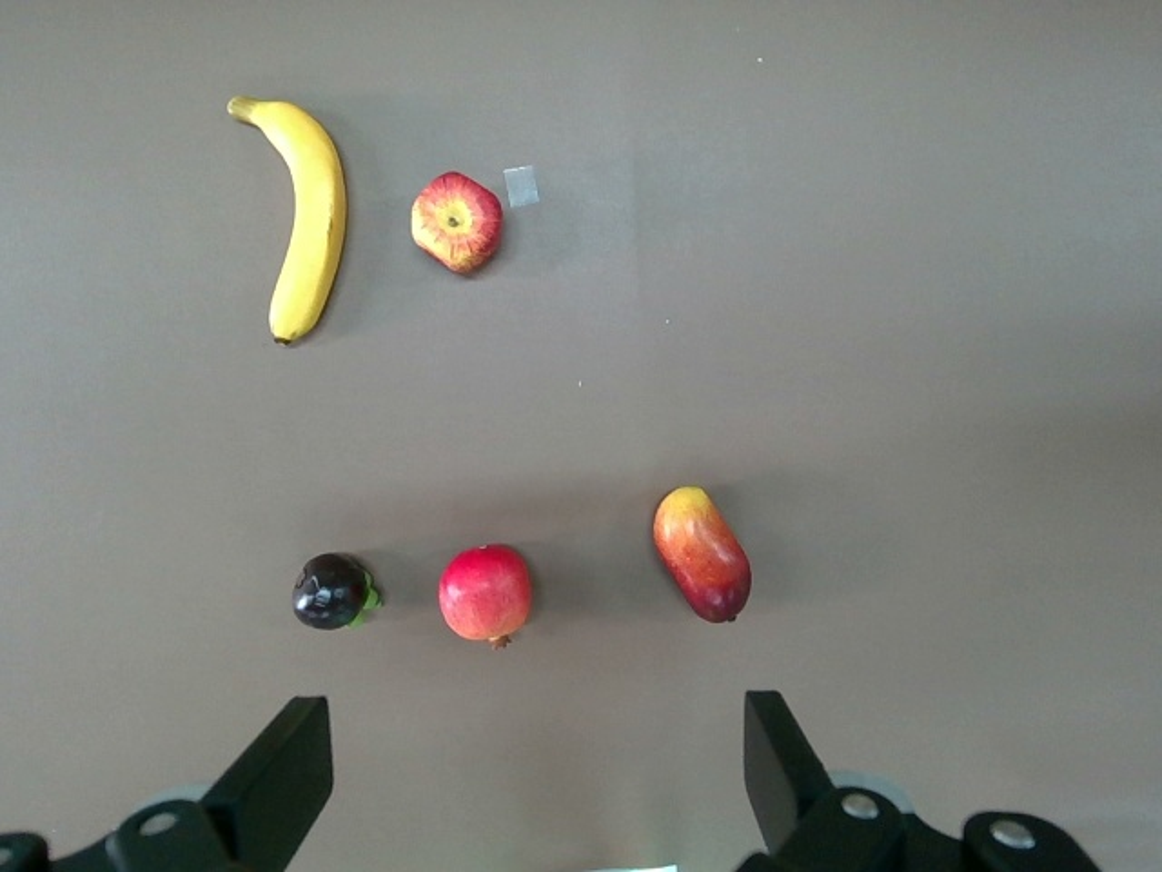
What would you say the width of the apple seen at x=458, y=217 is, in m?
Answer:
The apple seen at x=458, y=217: about 0.070 meters.
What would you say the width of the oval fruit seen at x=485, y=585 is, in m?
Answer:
The oval fruit seen at x=485, y=585: about 0.074 meters.
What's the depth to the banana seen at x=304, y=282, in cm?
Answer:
Somewhere near 55.4 centimeters.
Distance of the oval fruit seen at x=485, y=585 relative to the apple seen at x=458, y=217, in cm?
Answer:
Roughly 28.4 centimeters in a straight line.
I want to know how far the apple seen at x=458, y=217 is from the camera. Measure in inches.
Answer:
20.6 inches, roughly.
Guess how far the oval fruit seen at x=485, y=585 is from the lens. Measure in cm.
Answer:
Maybe 56.0 centimeters.
